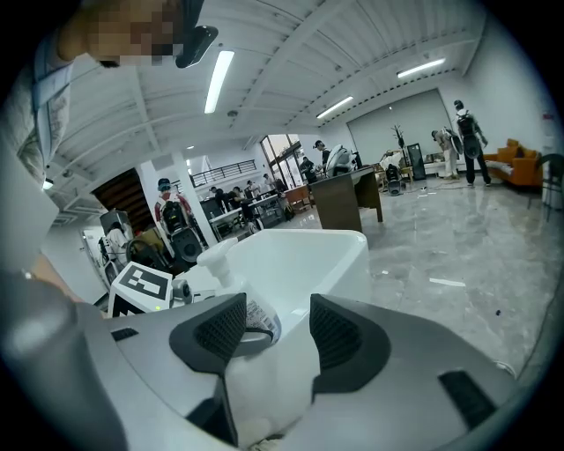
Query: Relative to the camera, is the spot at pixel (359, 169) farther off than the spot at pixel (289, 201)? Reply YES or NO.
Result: NO
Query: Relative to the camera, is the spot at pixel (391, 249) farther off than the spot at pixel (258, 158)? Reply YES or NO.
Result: NO
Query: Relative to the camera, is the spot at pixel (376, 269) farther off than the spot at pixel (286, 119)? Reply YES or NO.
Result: NO
